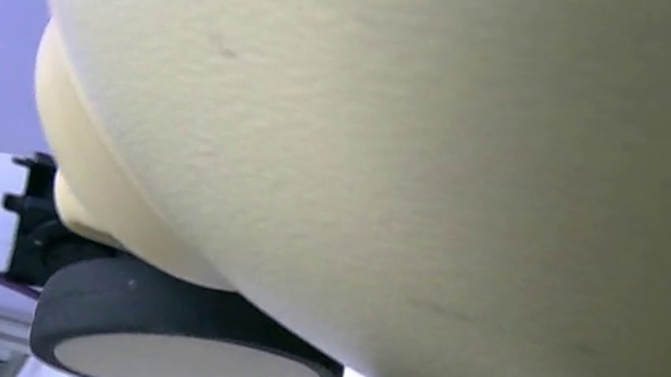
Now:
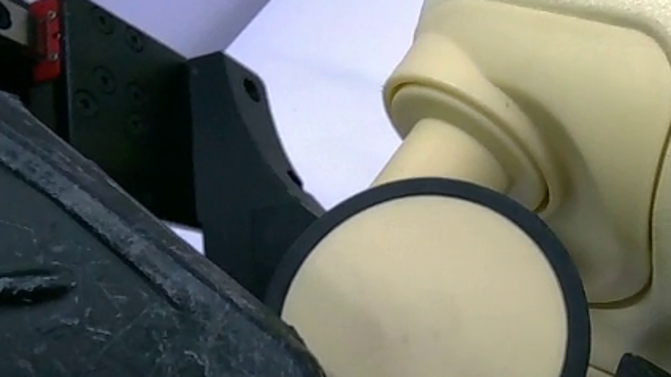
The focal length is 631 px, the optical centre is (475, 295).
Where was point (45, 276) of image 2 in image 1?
out of view
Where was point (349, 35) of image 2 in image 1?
out of view
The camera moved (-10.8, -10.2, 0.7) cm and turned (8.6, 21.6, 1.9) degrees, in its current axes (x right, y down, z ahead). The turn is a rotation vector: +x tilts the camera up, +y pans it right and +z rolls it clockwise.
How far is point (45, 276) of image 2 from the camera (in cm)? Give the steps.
Same point in image 1: out of view, so can't triangulate
Depth by eye: about 6.6 cm
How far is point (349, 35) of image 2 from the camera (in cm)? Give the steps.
Same point in image 1: out of view, so can't triangulate
Depth by eye: about 51.2 cm
